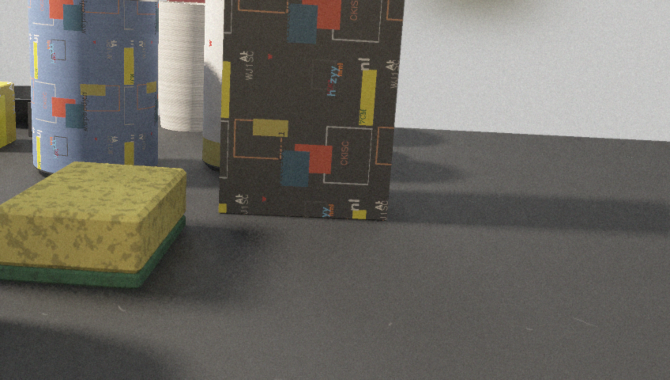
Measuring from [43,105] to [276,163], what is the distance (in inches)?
5.80

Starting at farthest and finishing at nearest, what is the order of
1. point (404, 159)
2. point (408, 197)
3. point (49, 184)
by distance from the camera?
point (404, 159) → point (408, 197) → point (49, 184)

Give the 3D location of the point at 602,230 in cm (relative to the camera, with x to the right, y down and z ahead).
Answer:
(14.6, 2.2, 41.8)

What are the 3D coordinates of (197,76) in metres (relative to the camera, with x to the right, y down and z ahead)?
(-0.110, -0.091, 0.615)

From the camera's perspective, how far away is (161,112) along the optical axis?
2.084 feet

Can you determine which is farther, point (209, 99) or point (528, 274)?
point (209, 99)

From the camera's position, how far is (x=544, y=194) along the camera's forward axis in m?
0.492

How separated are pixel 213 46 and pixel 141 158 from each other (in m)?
0.083

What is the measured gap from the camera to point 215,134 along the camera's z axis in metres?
0.485

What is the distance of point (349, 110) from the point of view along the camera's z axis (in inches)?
15.49

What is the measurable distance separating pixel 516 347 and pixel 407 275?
0.238 ft

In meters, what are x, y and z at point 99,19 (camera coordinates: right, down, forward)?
(-0.131, -0.094, 0.424)

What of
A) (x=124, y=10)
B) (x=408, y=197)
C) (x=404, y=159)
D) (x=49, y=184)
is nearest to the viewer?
(x=49, y=184)

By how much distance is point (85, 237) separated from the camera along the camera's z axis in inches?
11.44

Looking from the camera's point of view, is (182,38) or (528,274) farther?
(182,38)

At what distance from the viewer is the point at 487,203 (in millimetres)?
461

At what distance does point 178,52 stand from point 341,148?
10.22 inches

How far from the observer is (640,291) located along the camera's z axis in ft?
1.079

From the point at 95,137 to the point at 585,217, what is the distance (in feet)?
0.938

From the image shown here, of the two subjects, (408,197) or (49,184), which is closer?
(49,184)

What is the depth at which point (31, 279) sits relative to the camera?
295 millimetres

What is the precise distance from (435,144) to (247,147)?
0.280 m

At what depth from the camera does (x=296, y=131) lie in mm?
395
